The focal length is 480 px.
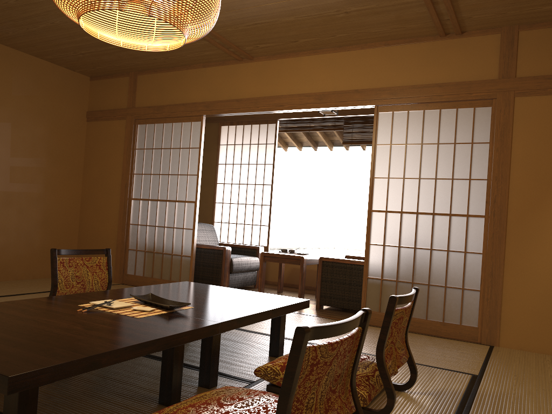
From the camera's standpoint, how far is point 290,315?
4.36m

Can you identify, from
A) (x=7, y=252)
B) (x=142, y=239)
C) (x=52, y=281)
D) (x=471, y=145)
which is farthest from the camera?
(x=142, y=239)

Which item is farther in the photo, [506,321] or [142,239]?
[142,239]

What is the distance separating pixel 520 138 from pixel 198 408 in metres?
3.22

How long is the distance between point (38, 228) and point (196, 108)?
7.56 feet

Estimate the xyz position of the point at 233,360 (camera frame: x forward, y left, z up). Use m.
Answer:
(2.83, 0.25, -0.85)

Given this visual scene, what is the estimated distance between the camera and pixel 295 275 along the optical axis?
6.39 meters

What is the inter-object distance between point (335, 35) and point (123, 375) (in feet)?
10.6

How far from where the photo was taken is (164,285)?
3.19 m

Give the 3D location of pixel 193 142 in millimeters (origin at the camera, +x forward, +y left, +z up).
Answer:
(8882, 1528, 1375)

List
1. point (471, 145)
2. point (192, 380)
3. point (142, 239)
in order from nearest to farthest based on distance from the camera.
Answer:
point (192, 380), point (471, 145), point (142, 239)

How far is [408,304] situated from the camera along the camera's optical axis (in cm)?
232

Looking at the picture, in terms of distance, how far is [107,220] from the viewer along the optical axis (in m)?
5.75

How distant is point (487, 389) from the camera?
2615 mm

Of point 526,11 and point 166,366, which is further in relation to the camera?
point 526,11

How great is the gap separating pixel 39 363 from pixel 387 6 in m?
3.32

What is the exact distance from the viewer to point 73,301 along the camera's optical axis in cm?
244

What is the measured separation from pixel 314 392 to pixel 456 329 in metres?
2.80

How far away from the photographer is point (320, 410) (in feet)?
4.76

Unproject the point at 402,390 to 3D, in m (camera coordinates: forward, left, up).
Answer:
(2.47, -0.65, -0.90)

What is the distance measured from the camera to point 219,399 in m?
1.76

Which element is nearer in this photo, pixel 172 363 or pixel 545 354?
pixel 172 363

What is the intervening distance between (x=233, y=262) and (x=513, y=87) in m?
3.29
